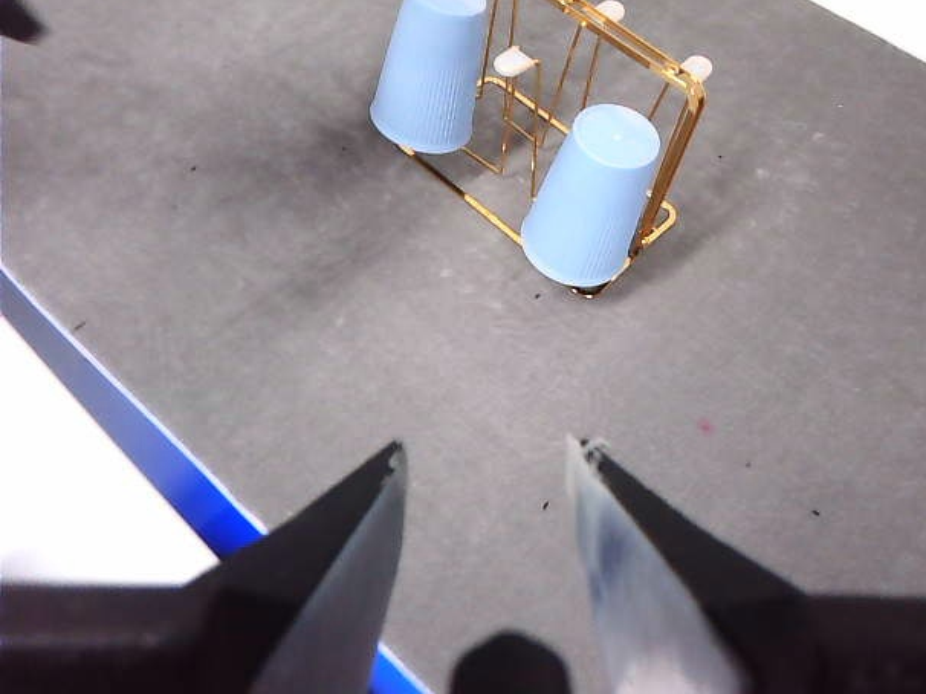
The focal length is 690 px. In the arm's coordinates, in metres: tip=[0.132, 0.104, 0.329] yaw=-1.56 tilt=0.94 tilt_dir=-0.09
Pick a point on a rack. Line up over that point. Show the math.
Rack: pixel (689, 112)
Going straight down, the gripper lands at: (423, 662)
Offset right in the picture ≈ 0.137 m
Offset up in the picture ≈ 0.291 m
Picture right, in the arm's axes = (cos(yaw), sin(yaw)) = (cos(-1.56), sin(-1.56)) = (0.011, -1.000)
Picture up, in the arm's axes = (-sin(yaw), cos(yaw)) = (1.000, 0.011)
Move = offset right × picture right + offset up × picture up = 0.137 × (0.011, -1.000) + 0.291 × (1.000, 0.011) = (0.293, -0.134) m
Target = tip + move = (0.132, 0.104) + (0.293, -0.134) = (0.425, -0.030) m
Length of the move = √(0.293² + (-0.134)²) = 0.322 m
Lined up to begin with (within 0.02 m)? 0.322 ≥ 0.02, so no
